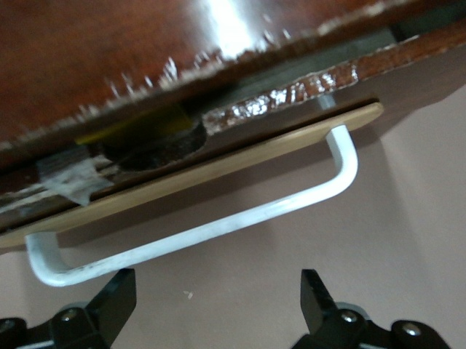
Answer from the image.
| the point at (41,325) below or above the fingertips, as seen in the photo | below |
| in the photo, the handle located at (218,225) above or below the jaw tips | above |
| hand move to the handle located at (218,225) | right: 0.2 cm, up: 4.1 cm, back: 2.1 cm |
